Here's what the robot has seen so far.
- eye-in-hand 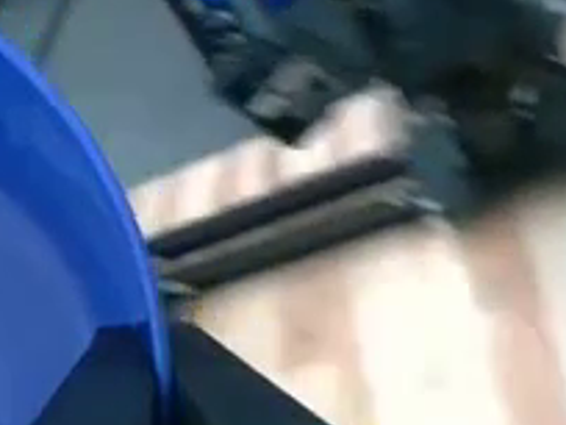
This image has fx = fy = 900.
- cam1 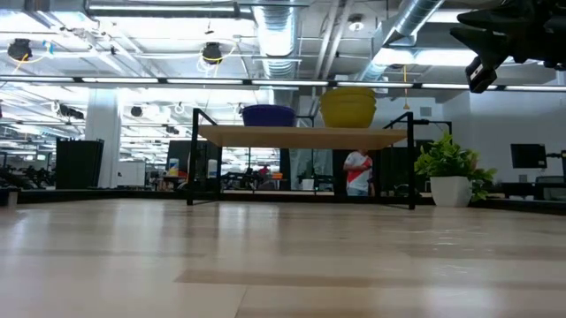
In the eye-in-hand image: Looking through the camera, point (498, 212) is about 69.2 centimeters away.
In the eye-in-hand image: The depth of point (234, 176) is 87.4 centimeters.
